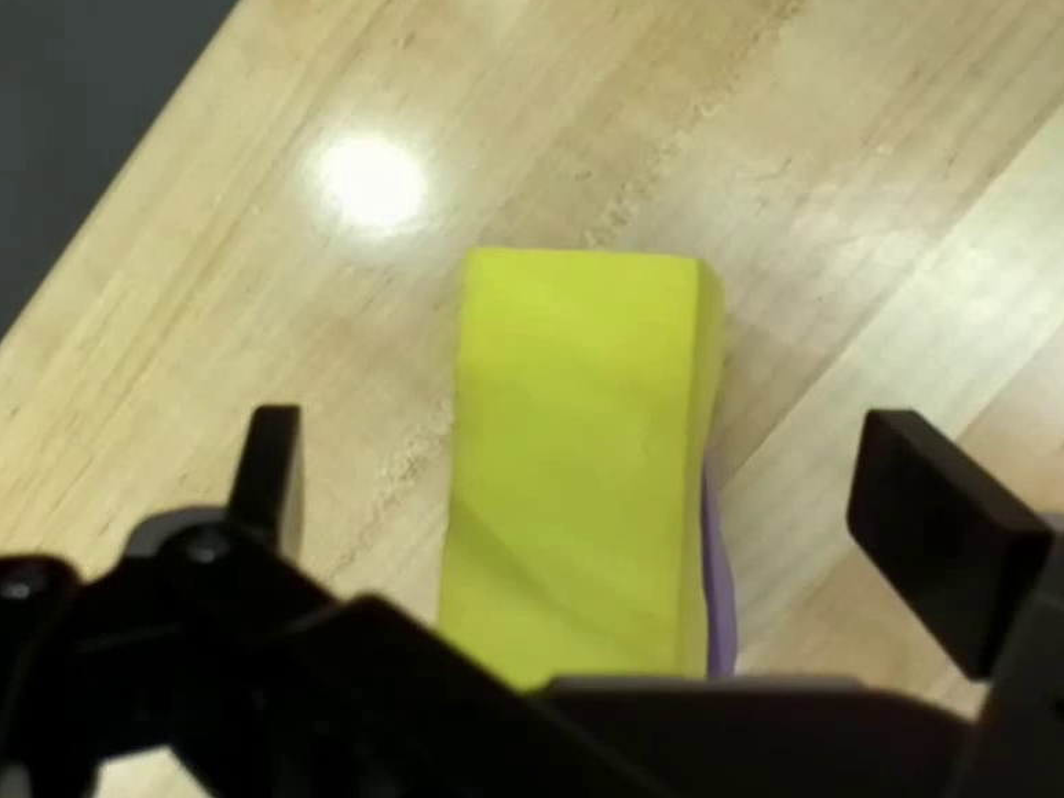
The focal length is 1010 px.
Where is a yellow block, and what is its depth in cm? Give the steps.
Position in the image: (588, 358)
Edge pixels: (454, 464), (699, 476)
Apparent size = √((699 - 454)² + (476 - 464)²) = 245 px
Actual size ≈ 3.8 cm
Distance = focal length × actual size / apparent size = 1010 × 3.8 / 245 = 15.7 cm
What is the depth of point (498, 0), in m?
0.254
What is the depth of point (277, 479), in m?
0.129
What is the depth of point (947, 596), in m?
0.134
